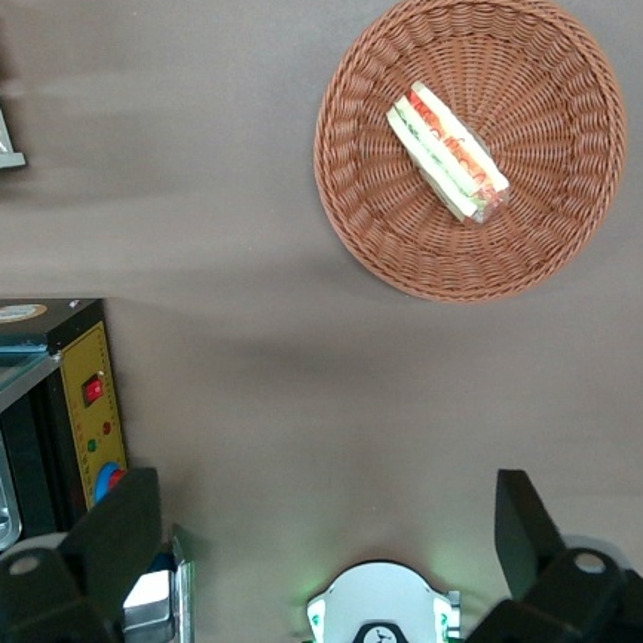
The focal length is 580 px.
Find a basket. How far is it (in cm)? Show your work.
Pixel: (548, 205)
Endpoints: (333, 74), (606, 211)
Apparent size = √((606 − 333)² + (211 − 74)²) = 305 px
Real size ≈ 29.3 cm
Distance = focal length × real size / apparent size = 580 × 29.3 / 305 = 55.7 cm
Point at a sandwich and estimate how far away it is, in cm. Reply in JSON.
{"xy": [449, 152], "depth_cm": 50.9}
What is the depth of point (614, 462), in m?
0.702
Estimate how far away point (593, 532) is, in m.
0.732
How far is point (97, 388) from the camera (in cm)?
61.4
